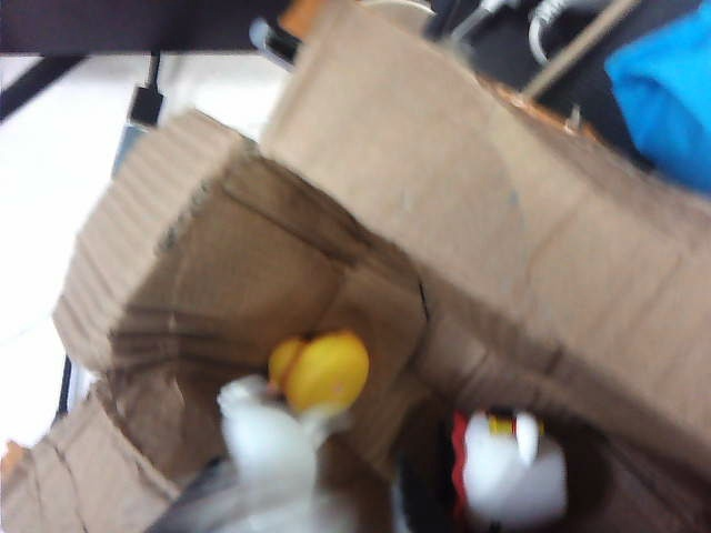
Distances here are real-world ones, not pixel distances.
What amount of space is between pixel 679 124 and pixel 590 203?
0.176 feet

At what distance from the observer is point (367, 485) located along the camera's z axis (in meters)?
0.223

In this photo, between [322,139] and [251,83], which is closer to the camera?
[322,139]

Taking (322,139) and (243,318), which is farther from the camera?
(243,318)

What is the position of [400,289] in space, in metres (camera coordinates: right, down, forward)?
(0.021, 0.013, 0.277)

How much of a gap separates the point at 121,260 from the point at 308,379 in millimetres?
100

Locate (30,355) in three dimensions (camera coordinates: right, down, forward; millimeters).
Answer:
(-212, 58, 324)

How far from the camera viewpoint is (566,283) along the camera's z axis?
0.125 m

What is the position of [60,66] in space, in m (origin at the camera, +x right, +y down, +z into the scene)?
(-0.244, -0.161, 0.411)

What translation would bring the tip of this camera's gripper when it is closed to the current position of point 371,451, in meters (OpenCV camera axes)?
(0.014, 0.057, 0.159)

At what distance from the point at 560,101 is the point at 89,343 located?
0.287 meters

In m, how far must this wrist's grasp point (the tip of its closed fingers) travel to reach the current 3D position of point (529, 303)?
0.066

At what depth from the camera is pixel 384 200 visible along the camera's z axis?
149 mm

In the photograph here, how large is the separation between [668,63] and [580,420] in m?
0.161

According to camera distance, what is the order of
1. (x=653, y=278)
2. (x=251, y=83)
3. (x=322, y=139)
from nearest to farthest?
(x=653, y=278)
(x=322, y=139)
(x=251, y=83)

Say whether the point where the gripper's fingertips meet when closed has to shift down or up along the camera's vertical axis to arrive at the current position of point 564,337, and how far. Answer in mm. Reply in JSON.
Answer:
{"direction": "up", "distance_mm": 20}

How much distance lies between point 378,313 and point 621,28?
239mm

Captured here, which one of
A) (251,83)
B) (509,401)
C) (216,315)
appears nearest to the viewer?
(216,315)

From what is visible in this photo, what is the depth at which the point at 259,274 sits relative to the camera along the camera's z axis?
0.219 m

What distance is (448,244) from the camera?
0.456 feet

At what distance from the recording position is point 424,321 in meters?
0.270

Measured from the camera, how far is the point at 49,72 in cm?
41.0

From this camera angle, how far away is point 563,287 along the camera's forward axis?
12.5cm

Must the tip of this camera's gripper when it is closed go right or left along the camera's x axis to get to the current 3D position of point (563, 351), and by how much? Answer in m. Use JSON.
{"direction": "right", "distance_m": 0.058}

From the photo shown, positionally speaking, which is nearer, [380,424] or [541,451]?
[541,451]

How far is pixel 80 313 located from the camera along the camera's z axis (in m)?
0.184

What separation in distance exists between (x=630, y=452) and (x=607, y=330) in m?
0.145
